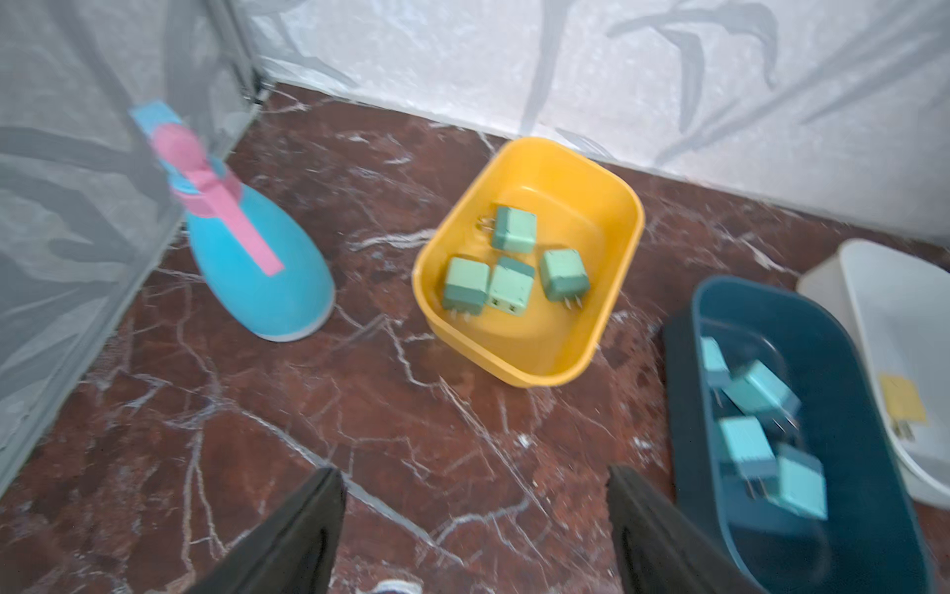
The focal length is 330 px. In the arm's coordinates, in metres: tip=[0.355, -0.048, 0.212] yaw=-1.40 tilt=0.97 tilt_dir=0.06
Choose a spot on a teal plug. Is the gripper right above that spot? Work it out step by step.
Teal plug: at (512, 277)
Spot straight below the gripper: (434, 485)
Offset right in the picture ≈ 0.067 m
Offset up in the picture ≈ 0.171 m
Picture right, in the arm's axes = (cos(yaw), sin(yaw)) = (cos(-1.40), sin(-1.40)) = (0.170, -0.985)
Picture up, in the arm's axes = (-sin(yaw), cos(yaw)) = (0.985, 0.170)
Move = offset right * picture right + offset up * picture up = 0.067 * (0.170, -0.985) + 0.171 * (0.985, 0.170) = (0.180, -0.037) m
New position = tip + move = (0.355, -0.048) + (0.180, -0.037) = (0.535, -0.085) m
Length of the move = sqrt(0.180^2 + (-0.037)^2) = 0.184 m
Lined up (within 0.02 m)? 0.184 >= 0.02, so no
